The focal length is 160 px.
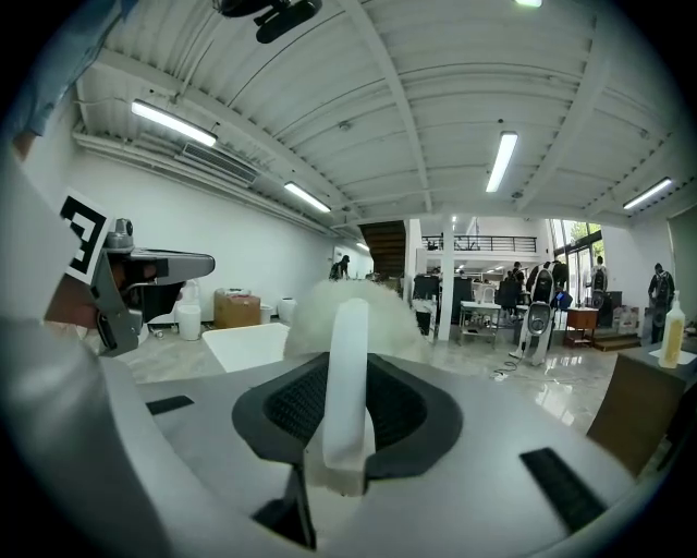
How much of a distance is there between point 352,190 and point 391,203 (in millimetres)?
935

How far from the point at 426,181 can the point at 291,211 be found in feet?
9.13

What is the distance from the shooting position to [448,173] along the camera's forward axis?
2.12m

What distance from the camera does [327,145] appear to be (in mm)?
1889

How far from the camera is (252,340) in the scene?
1.02 meters

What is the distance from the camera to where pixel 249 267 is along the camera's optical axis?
123.92 inches

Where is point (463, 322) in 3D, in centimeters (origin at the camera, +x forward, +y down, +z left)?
(268.0, 95.4, -213.9)

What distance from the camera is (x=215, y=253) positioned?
2.52 metres

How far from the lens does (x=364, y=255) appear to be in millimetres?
5996

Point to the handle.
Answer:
(346, 371)

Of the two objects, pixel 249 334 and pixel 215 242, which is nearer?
pixel 249 334

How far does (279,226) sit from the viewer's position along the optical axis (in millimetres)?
3728

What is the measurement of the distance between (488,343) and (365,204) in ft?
12.58

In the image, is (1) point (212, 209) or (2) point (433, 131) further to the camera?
(1) point (212, 209)

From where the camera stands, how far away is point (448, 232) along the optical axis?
2.96 m

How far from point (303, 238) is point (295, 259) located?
2.168 ft

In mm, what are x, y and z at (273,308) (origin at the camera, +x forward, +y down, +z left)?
(3656, 889, 1804)

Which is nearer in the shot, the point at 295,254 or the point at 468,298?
the point at 468,298
